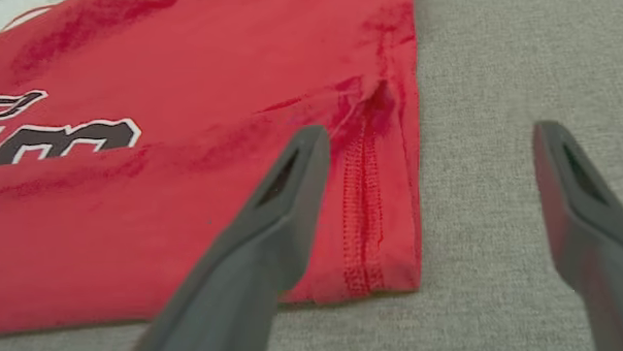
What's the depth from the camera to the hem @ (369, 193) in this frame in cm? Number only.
20.5
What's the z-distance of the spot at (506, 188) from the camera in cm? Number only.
19.5
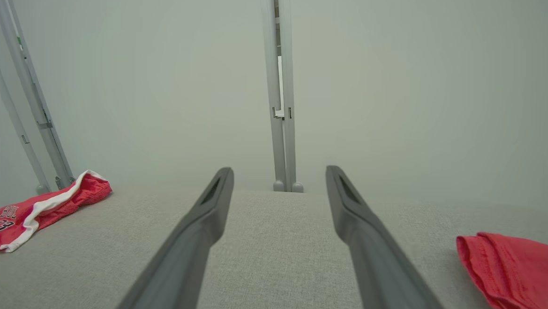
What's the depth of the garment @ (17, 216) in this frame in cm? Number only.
42.3
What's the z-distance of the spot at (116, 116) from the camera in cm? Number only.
90.1
